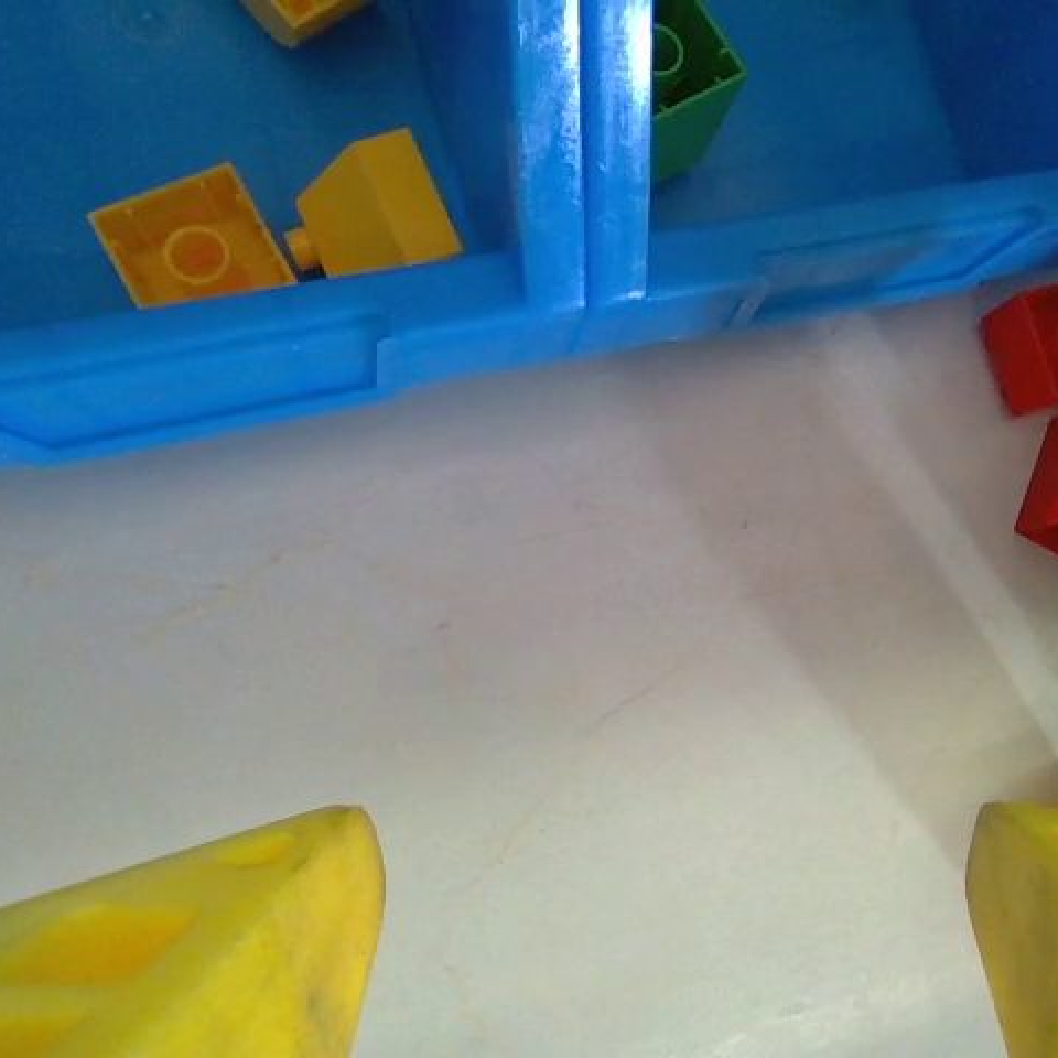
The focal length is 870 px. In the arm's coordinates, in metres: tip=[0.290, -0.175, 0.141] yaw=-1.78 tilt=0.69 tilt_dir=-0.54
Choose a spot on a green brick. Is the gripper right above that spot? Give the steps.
Green brick: pixel (693, 67)
Going straight down, the gripper lands at: (542, 766)
Gap right in the picture: about 0.029 m
Gap up in the picture: about 0.168 m
Picture right, in the arm's axes = (cos(yaw), sin(yaw)) = (cos(-1.78), sin(-1.78)) = (-0.208, -0.978)
Picture up, in the arm's axes = (-sin(yaw), cos(yaw)) = (0.978, -0.208)
Move = gap right * picture right + gap up * picture up = 0.029 * (-0.208, -0.978) + 0.168 * (0.978, -0.208) = (0.158, -0.063) m
Goal = tip + move = (0.290, -0.175) + (0.158, -0.063) = (0.448, -0.238) m
Distance to move = sqrt(0.158^2 + (-0.063)^2) = 0.170 m
Lined up (within 0.02 m)? 0.170 >= 0.02, so no
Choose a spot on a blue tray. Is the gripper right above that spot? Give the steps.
Blue tray: pixel (505, 331)
Going straight down, the gripper lands at: (542, 766)
Gap right in the picture: about -0.015 m
Gap up in the picture: about 0.088 m
Picture right, in the arm's axes = (cos(yaw), sin(yaw)) = (cos(-1.78), sin(-1.78)) = (-0.208, -0.978)
Picture up, in the arm's axes = (-sin(yaw), cos(yaw)) = (0.978, -0.208)
Move = gap right * picture right + gap up * picture up = -0.015 * (-0.208, -0.978) + 0.088 * (0.978, -0.208) = (0.089, -0.004) m
Goal = tip + move = (0.290, -0.175) + (0.089, -0.004) = (0.379, -0.179) m
Distance to move = sqrt(0.089^2 + (-0.004)^2) = 0.089 m
Lined up (within 0.02 m)? 0.089 >= 0.02, so no
